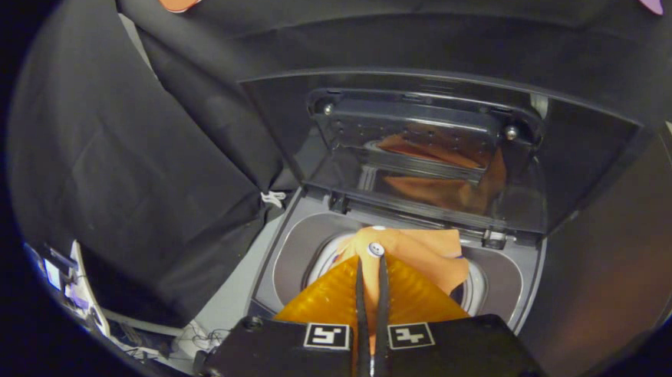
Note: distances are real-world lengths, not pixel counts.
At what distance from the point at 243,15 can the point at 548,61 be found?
0.686m

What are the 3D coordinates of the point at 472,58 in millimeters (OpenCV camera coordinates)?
(259, -286, 359)

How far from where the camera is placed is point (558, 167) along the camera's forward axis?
0.141 meters

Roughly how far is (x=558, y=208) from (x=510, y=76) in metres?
0.361

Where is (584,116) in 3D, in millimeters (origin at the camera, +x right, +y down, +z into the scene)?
(162, -48, 92)

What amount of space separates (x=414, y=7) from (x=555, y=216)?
439 millimetres

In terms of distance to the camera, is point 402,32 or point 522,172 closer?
point 522,172

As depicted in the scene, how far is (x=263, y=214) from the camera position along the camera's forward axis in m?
1.294

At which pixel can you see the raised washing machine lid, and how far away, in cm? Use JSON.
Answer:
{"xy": [425, 163], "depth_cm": 20.7}

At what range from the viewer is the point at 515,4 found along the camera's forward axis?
0.678 ft

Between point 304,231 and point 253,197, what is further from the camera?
point 253,197

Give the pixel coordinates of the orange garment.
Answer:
(425, 254)

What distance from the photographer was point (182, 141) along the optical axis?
0.782m

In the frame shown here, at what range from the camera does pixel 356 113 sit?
0.183 meters

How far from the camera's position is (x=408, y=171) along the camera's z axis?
0.757 ft

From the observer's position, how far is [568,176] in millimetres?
143

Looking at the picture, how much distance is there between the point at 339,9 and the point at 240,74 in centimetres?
39.4

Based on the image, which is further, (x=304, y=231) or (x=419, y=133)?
(x=304, y=231)

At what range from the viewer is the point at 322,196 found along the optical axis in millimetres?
368
